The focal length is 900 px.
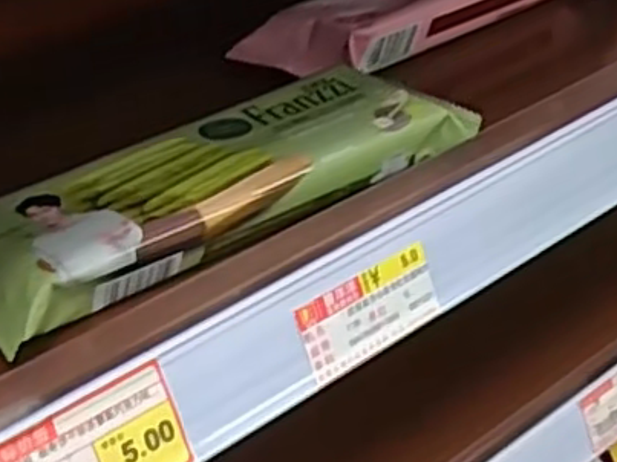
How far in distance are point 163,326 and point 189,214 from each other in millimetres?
39

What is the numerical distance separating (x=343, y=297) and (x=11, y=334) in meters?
0.119

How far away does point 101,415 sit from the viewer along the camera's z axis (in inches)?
10.60

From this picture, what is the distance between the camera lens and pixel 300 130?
1.144 feet

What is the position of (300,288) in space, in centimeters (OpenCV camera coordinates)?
(-0.3, 2.0, 31.8)

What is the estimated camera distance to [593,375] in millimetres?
562

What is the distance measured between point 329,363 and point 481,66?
0.819ft

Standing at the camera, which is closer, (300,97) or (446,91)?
(300,97)

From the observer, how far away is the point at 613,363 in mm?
574

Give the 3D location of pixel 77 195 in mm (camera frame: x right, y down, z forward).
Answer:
(-81, -13, 310)

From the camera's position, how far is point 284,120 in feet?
1.167

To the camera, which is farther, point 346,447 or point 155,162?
point 346,447

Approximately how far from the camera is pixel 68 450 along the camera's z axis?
10.31 inches

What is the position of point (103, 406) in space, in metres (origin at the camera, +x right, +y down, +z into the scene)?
(-0.063, 0.054, 0.270)

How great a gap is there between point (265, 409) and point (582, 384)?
0.996ft

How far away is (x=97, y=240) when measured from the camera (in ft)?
0.939

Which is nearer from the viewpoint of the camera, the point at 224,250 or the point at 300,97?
the point at 224,250

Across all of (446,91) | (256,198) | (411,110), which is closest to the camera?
(256,198)

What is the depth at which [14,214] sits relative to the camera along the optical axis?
0.301 meters

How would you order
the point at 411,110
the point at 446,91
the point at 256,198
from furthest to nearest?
1. the point at 446,91
2. the point at 411,110
3. the point at 256,198

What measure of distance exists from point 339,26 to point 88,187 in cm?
16.8

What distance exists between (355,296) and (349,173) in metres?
0.047

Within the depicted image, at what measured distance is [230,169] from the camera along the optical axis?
32.4 centimetres
